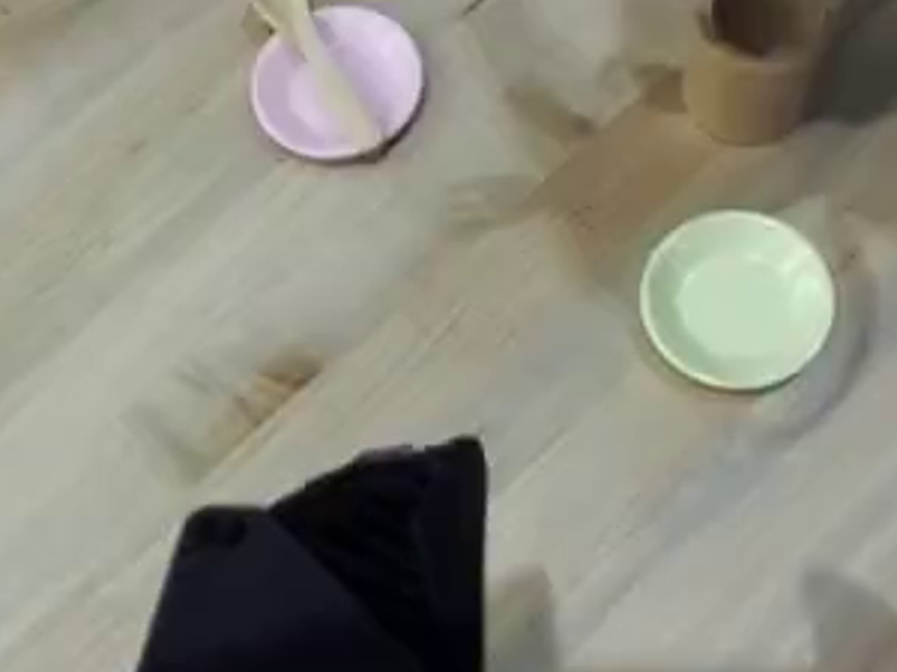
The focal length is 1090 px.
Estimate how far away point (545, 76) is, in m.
0.501
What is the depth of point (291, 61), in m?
0.506
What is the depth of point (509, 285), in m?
0.473
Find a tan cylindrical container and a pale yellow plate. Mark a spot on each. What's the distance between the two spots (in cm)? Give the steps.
Tan cylindrical container: at (766, 25), depth ≈ 46.9 cm
Pale yellow plate: at (740, 282), depth ≈ 46.1 cm
Gap in the image plane ≈ 11.2 cm
Depth gap = 46.9 - 46.1 = 0.8 cm
Total distance = √(gap in the image plane² + depth gap²) = √(11.2² + 0.8²) = 11.2 cm
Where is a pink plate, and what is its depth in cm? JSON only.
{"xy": [372, 46], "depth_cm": 50.4}
